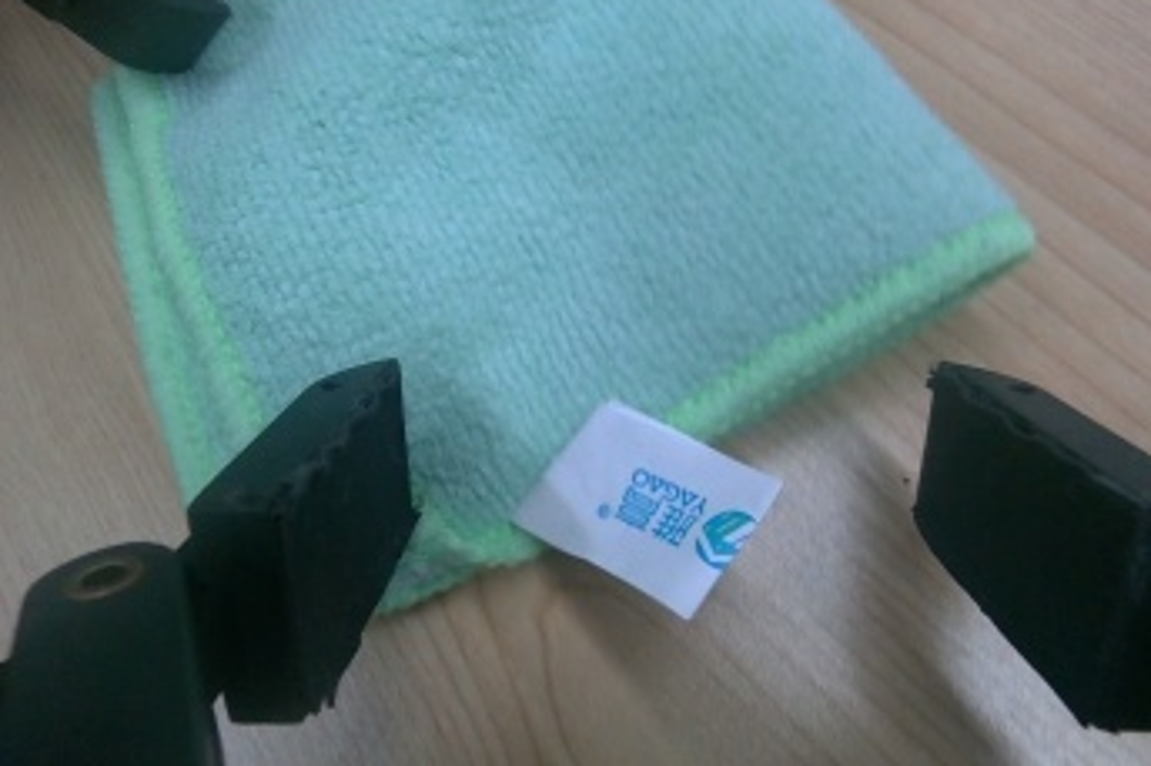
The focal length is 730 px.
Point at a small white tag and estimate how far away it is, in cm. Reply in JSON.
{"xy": [647, 506], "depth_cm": 9.9}
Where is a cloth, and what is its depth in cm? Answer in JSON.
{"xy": [583, 185], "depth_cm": 12.0}
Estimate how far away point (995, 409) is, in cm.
7.7
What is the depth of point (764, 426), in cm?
11.6
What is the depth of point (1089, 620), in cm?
6.5
